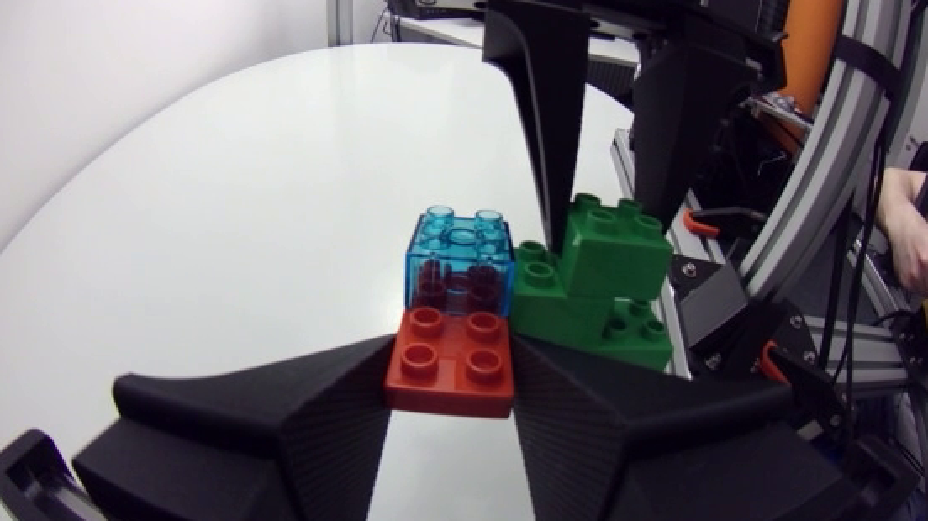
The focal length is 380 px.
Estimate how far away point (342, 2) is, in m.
0.858
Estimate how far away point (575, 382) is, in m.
0.055
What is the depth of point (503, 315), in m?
0.112
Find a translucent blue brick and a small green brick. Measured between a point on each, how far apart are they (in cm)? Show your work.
Translucent blue brick: pixel (461, 271), depth ≈ 11.0 cm
Small green brick: pixel (619, 251), depth ≈ 10.0 cm
Gap in the image plane ≈ 4.5 cm
Depth gap = 11.0 - 10.0 = 1.0 cm
Distance = √(gap in the image plane² + depth gap²) = √(4.5² + 1.0²) = 4.6 cm
